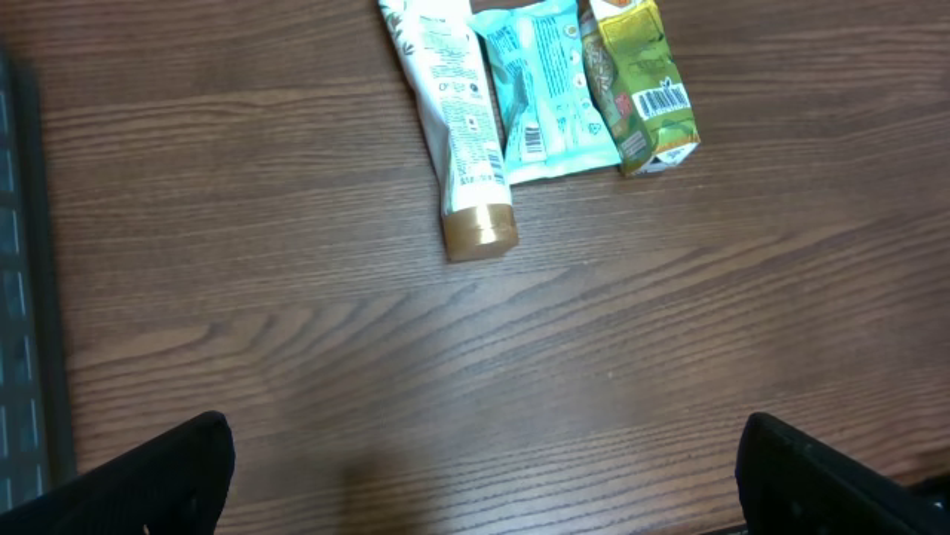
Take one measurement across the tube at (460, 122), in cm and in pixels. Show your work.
True span: about 4.9 cm
Endpoints: (425, 132), (493, 113)
Apparent span = sqrt((493 - 425)^2 + (132 - 113)^2) = 71 px
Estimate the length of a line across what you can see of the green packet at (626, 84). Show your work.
True span: about 5.5 cm
Endpoints: (595, 96), (676, 68)
Apparent span = sqrt((676 - 595)^2 + (96 - 68)^2) = 86 px
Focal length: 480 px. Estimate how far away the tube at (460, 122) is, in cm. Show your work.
Depth = focal length * true span / apparent span = 480 * 4.9 / 71 = 33.1 cm
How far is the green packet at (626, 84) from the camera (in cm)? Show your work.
Depth = focal length * true span / apparent span = 480 * 5.5 / 86 = 30.7 cm
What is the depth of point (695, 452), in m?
0.352
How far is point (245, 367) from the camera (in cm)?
32.5
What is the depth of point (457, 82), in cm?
32.3
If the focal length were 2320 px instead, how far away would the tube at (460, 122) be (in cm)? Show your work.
Depth = focal length * true span / apparent span = 2320 * 4.9 / 71 = 160.1 cm
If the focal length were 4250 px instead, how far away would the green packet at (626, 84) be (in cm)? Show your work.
Depth = focal length * true span / apparent span = 4250 * 5.5 / 86 = 271.8 cm
